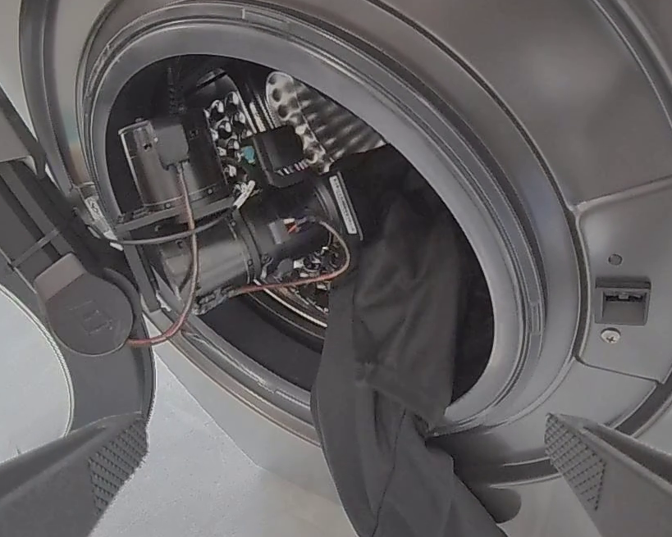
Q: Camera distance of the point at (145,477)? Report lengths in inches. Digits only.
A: 29.4
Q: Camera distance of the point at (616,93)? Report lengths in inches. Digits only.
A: 4.0
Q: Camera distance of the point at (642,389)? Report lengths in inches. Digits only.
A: 6.9
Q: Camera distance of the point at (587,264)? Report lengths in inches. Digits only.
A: 5.9
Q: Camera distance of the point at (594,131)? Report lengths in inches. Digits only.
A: 4.5
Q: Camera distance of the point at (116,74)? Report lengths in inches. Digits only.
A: 8.0
